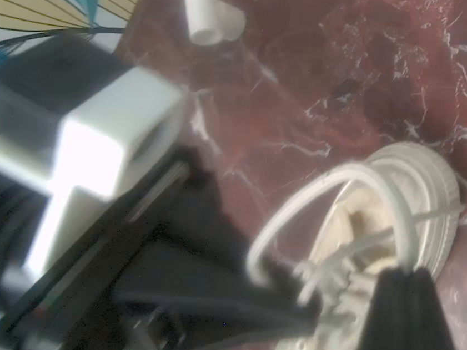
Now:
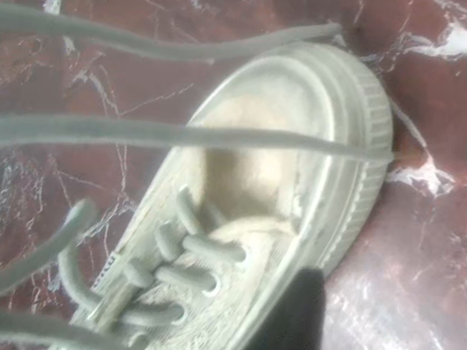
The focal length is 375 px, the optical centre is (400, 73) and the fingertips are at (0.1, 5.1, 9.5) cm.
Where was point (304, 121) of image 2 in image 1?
[411, 199]
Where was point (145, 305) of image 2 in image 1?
[336, 315]
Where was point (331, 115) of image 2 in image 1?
[427, 193]
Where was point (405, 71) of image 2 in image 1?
[460, 152]
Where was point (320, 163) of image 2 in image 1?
[424, 223]
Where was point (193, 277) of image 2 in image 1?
[359, 296]
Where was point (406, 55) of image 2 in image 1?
[460, 140]
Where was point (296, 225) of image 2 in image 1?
[413, 260]
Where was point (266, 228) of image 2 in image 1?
[396, 263]
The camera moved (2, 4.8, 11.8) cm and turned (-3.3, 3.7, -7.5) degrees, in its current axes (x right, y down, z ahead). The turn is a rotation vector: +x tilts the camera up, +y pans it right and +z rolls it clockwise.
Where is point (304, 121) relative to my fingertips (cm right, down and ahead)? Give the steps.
Match in image 1: (411, 199)
Lens distortion: small
Corrected for the turn = (411, 199) rotated by (3.3, -3.7, 7.5) degrees = (372, 174)
Parallax in x = 372 - 304 = 68 px
Pixels from centre = 372 - 400 = -28 px
Depth = (focal length * move right - pixels from centre * move ahead) / parallax = (375 * 2 - (-28) * 11.8) / 68 = (750 - (-330.4)) / 68 = 1080.4 / 68 = 15.9 cm
Right of the camera = (x - centre x) * depth / focal length = (304 - 400) * 15.9 / 375 = -4.1 cm
Down from the camera = (y - centre y) * depth / focal length = (121 - 73) * 15.9 / 375 = 2.0 cm
Offset = (right, down, depth) - fingertips = (-4.1, 2.0, 15.9) - (0.1, 5.1, 9.5) = (-4.2, -3.1, 6.4) cm
Would the fingertips close on that exact spot? no
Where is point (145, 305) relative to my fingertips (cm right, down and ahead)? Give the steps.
Match in image 1: (336, 315)
Lens distortion: small
Corrected for the turn = (336, 315) rotated by (3.3, -3.7, 7.5) degrees = (284, 277)
Parallax in x = 284 - 145 = 139 px
Pixels from centre = 284 - 400 = -116 px
Depth = (focal length * move right - pixels from centre * move ahead) / parallax = (375 * 2 - (-116) * 11.8) / 139 = (750 - (-1368.8)) / 139 = 2118.8 / 139 = 15.2 cm
Right of the camera ~ -10.3 cm
Down from the camera ~ 8.8 cm
Offset = (right, down, depth) - fingertips = (-10.3, 8.8, 15.2) - (0.1, 5.1, 9.5) = (-10.4, 3.7, 5.7) cm
Would the fingertips close on that exact spot? no
